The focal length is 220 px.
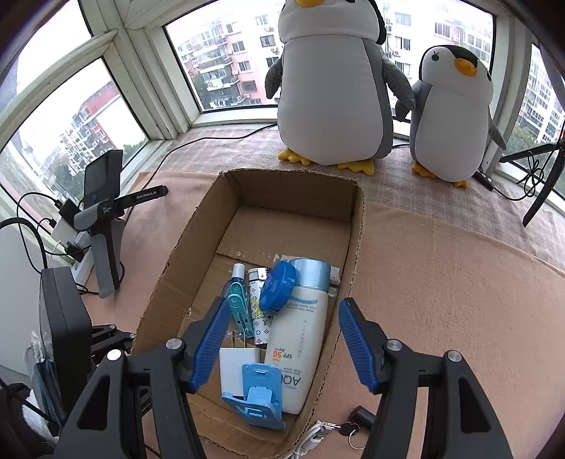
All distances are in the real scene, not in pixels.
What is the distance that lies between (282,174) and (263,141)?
0.199 metres

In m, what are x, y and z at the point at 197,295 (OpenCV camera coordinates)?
(-0.104, 0.060, 0.244)

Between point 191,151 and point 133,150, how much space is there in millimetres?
194

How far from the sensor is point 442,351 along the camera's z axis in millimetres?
163

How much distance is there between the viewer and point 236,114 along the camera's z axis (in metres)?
0.439

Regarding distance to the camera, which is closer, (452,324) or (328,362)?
(328,362)

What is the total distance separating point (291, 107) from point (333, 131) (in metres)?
0.068

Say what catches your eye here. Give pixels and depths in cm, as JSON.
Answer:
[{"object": "white sunscreen bottle", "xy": [304, 339], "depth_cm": 17.0}]

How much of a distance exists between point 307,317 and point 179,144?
509 millimetres

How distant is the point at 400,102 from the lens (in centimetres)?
22.1

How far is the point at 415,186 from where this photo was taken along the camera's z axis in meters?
0.273

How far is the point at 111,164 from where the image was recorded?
23.6 cm

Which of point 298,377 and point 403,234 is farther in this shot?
point 403,234

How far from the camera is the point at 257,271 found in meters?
0.232

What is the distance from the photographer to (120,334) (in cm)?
16.8

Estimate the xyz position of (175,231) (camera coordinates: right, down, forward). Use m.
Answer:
(-0.166, -0.021, 0.307)

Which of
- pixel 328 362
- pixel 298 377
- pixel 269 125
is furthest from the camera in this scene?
pixel 269 125

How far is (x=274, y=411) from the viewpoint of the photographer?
12.0cm
